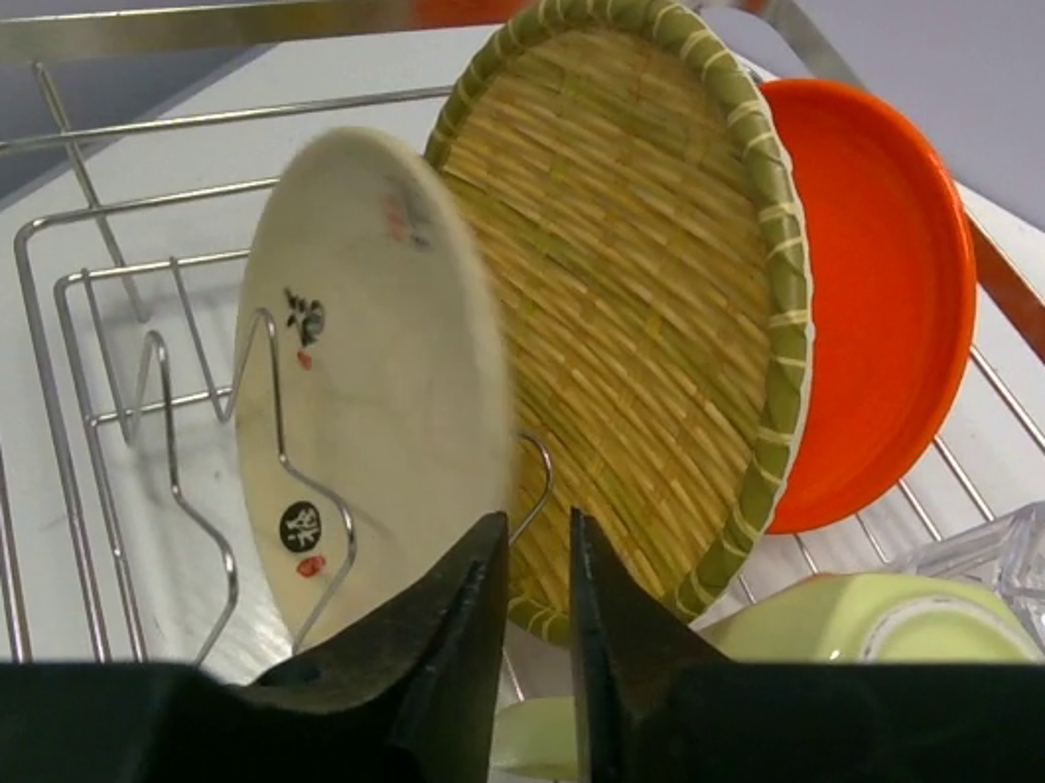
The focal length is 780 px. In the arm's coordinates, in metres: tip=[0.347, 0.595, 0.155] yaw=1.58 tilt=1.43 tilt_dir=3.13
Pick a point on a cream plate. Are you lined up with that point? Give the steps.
Cream plate: pixel (371, 363)
Spot straight below the gripper: (480, 696)
Offset right in the picture: about -0.039 m
Offset up in the picture: about 0.047 m
Picture right, in the arm's axes = (cos(yaw), sin(yaw)) = (cos(1.58), sin(1.58)) = (-0.009, 1.000)
Picture up, in the arm's axes = (-sin(yaw), cos(yaw)) = (-1.000, -0.009)
Move = offset right * picture right + offset up * picture up = -0.039 * (-0.009, 1.000) + 0.047 * (-1.000, -0.009) = (-0.047, -0.039) m
Goal = tip + move = (0.347, 0.595) + (-0.047, -0.039) = (0.300, 0.556) m
Distance to move = sqrt((-0.047)^2 + (-0.039)^2) = 0.061 m
Lined up (within 0.02 m)? 0.061 >= 0.02, so no
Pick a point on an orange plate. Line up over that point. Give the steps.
Orange plate: pixel (874, 304)
Spot straight below the gripper: (480, 696)
Offset right in the picture: about 0.107 m
Offset up in the picture: about 0.099 m
Picture right, in the arm's axes = (cos(yaw), sin(yaw)) = (cos(1.58), sin(1.58)) = (-0.009, 1.000)
Picture up, in the arm's axes = (-sin(yaw), cos(yaw)) = (-1.000, -0.009)
Move = offset right * picture right + offset up * picture up = 0.107 * (-0.009, 1.000) + 0.099 * (-1.000, -0.009) = (-0.100, 0.106) m
Goal = tip + move = (0.347, 0.595) + (-0.100, 0.106) = (0.247, 0.701) m
Distance to move = sqrt((-0.100)^2 + 0.106^2) = 0.146 m
Already lined up (within 0.02 m)? 0.146 >= 0.02, so no
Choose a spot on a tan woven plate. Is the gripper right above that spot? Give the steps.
Tan woven plate: pixel (627, 284)
Spot straight below the gripper: (480, 696)
Offset right in the picture: about 0.023 m
Offset up in the picture: about 0.077 m
Picture right, in the arm's axes = (cos(yaw), sin(yaw)) = (cos(1.58), sin(1.58)) = (-0.009, 1.000)
Picture up, in the arm's axes = (-sin(yaw), cos(yaw)) = (-1.000, -0.009)
Move = offset right * picture right + offset up * picture up = 0.023 * (-0.009, 1.000) + 0.077 * (-1.000, -0.009) = (-0.077, 0.022) m
Goal = tip + move = (0.347, 0.595) + (-0.077, 0.022) = (0.270, 0.617) m
Distance to move = sqrt((-0.077)^2 + 0.022^2) = 0.080 m
Lined up (within 0.02 m)? 0.080 >= 0.02, so no
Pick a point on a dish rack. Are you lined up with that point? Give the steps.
Dish rack: pixel (312, 18)
Spot straight below the gripper: (480, 696)
Offset right in the picture: about -0.077 m
Offset up in the picture: about 0.184 m
Picture right, in the arm's axes = (cos(yaw), sin(yaw)) = (cos(1.58), sin(1.58)) = (-0.009, 1.000)
Picture up, in the arm's axes = (-sin(yaw), cos(yaw)) = (-1.000, -0.009)
Move = offset right * picture right + offset up * picture up = -0.077 * (-0.009, 1.000) + 0.184 * (-1.000, -0.009) = (-0.183, -0.079) m
Goal = tip + move = (0.347, 0.595) + (-0.183, -0.079) = (0.164, 0.516) m
Distance to move = sqrt((-0.183)^2 + (-0.079)^2) = 0.199 m
Lined up (within 0.02 m)? 0.199 >= 0.02, so no
